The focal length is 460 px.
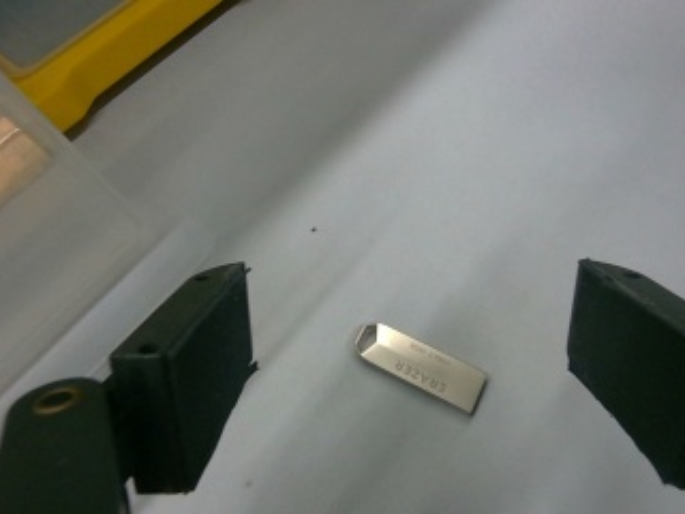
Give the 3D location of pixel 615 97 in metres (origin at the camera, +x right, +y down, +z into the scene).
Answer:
(0.099, -0.058, 0.161)

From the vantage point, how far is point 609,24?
17.6 centimetres

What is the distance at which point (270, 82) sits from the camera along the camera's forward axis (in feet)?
0.613

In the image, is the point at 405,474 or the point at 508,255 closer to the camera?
the point at 405,474

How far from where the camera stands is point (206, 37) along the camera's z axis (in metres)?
0.204

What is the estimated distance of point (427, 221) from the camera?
150 millimetres

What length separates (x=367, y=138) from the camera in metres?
0.168

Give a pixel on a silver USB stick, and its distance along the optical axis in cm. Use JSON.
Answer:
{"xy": [420, 367], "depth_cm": 12.9}

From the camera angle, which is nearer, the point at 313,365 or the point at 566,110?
the point at 313,365

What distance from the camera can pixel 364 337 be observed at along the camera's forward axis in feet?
0.444

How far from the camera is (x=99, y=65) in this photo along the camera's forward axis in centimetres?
17.6

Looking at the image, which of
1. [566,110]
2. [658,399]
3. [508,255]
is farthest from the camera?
[566,110]

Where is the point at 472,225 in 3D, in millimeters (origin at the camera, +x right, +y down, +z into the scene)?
(42, -10, 147)

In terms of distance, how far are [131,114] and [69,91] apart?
0.074 feet

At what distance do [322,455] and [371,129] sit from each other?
111 mm

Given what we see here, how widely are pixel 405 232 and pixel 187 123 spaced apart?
0.098 meters

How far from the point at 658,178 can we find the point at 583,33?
0.071 metres

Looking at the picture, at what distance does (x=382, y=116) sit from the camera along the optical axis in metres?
0.172
